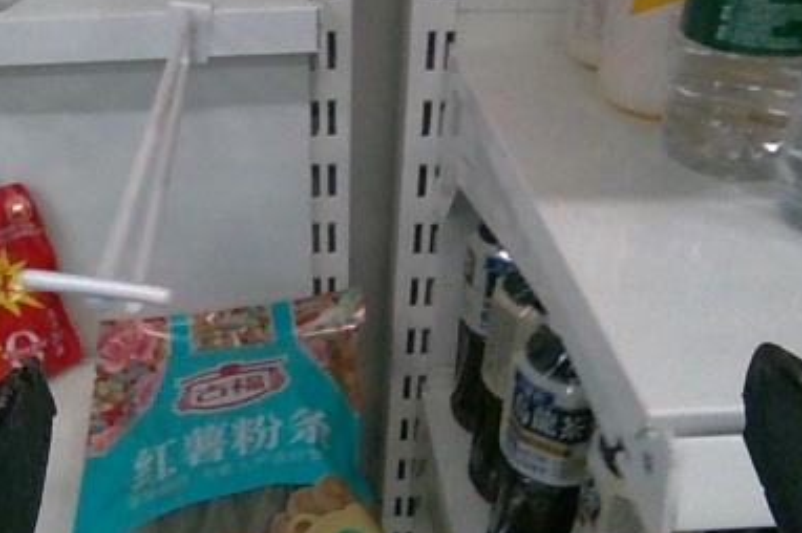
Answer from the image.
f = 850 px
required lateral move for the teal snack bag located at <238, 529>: left
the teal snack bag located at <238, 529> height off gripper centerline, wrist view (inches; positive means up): -12.3
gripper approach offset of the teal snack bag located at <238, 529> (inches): 9.2
